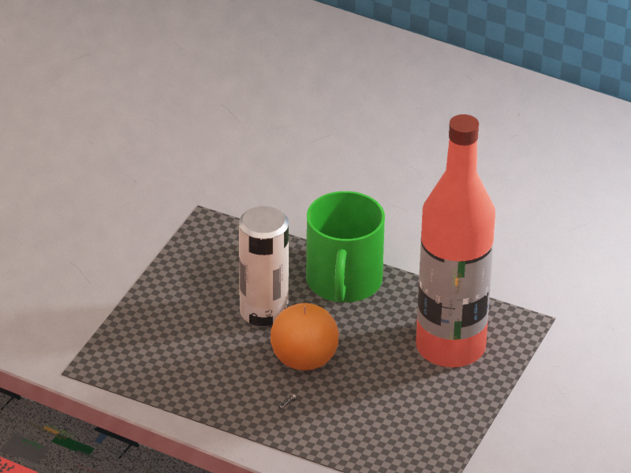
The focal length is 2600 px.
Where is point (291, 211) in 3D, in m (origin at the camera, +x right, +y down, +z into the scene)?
(-0.028, -0.029, 2.995)

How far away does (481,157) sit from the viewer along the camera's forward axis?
3.08 metres

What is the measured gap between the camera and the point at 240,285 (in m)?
2.82

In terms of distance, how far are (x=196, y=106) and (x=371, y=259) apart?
0.41 meters

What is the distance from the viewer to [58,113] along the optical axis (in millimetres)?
3132

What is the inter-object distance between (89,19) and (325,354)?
0.72m

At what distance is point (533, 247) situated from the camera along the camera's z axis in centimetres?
295.1

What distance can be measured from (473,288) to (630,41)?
52.9 cm

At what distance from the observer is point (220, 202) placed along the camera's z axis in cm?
300.6

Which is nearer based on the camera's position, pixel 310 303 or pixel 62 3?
pixel 310 303

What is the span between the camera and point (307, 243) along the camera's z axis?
2.86m

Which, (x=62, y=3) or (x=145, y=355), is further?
(x=62, y=3)

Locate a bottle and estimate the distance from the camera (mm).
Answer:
[456,256], 2694 mm

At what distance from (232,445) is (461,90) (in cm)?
67.2

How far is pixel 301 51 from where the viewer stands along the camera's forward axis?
323.3cm

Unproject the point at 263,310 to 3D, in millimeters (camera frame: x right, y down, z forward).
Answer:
(-56, 80, 2819)

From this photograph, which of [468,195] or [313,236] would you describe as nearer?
[468,195]

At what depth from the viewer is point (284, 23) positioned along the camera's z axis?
10.759ft
